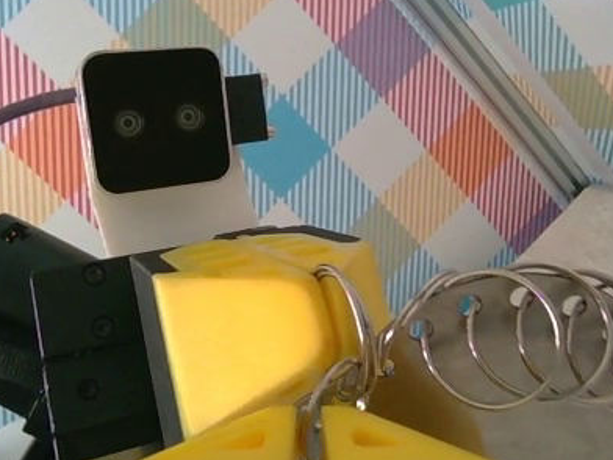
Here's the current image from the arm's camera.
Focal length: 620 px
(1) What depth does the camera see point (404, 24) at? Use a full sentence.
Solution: Along the camera's viewing axis, point (404, 24) is 73.7 cm out.
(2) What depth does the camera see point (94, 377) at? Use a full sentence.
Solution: Along the camera's viewing axis, point (94, 377) is 16.6 cm out.
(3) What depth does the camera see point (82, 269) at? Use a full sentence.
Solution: Along the camera's viewing axis, point (82, 269) is 16.9 cm out.
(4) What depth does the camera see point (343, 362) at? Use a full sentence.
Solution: Along the camera's viewing axis, point (343, 362) is 10.6 cm out.
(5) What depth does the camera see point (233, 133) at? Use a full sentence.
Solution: Along the camera's viewing axis, point (233, 133) is 19.4 cm out.
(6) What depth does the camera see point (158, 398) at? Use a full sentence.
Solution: Along the camera's viewing axis, point (158, 398) is 14.1 cm out.
